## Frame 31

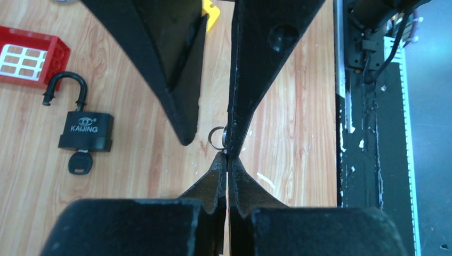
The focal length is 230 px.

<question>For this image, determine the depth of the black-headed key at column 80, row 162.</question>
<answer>about 27.9 cm</answer>
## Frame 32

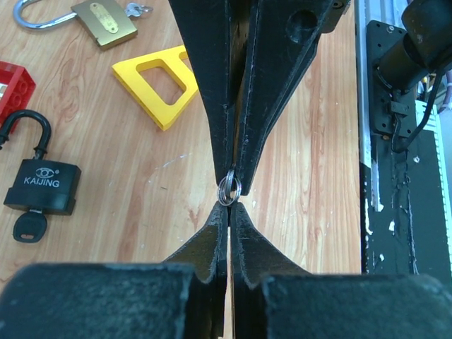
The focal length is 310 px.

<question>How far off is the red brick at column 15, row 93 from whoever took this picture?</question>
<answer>about 30.9 cm</answer>
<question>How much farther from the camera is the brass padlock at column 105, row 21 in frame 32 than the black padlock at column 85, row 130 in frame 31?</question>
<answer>8.8 cm</answer>
